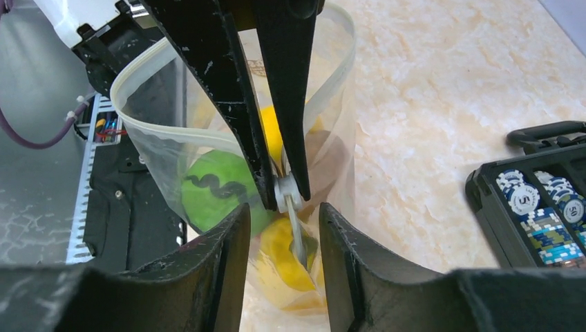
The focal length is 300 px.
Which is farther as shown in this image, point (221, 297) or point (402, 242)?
point (402, 242)

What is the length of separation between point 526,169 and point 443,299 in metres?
0.42

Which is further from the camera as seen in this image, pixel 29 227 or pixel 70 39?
pixel 29 227

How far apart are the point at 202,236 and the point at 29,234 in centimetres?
37.2

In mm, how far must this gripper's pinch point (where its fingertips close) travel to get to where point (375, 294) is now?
100

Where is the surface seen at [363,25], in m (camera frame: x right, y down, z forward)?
(0.128, -0.261, 0.545)

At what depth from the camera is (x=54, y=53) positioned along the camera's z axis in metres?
0.48

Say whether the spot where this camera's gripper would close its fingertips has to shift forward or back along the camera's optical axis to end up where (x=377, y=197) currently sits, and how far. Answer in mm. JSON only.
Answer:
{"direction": "forward", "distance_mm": 244}

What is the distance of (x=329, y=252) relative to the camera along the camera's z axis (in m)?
0.11

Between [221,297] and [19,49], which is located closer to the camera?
[221,297]

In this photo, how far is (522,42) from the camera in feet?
1.80

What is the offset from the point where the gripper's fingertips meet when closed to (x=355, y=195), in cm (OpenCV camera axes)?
(8.6, 1.5, 24.3)

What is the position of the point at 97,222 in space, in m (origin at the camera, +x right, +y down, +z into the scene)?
(-0.233, 0.065, 0.353)

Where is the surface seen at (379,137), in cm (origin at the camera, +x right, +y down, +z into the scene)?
(12.5, -4.5, 43.6)

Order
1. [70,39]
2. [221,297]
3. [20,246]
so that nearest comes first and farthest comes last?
[221,297], [70,39], [20,246]

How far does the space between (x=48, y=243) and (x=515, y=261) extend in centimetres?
53.3

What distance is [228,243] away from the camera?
3.79 inches

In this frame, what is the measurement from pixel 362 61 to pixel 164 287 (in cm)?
51.9

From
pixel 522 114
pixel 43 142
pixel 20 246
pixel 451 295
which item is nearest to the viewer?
pixel 451 295

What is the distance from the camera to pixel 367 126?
444 mm

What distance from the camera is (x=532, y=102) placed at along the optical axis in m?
0.48

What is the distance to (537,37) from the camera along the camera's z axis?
556 mm

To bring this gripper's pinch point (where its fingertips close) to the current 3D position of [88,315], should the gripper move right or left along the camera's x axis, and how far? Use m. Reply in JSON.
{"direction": "left", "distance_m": 0.018}

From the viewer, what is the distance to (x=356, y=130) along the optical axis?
1.442 ft

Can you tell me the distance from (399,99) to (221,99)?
0.41m

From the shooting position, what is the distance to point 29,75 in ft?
1.49

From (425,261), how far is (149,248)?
12.88 inches
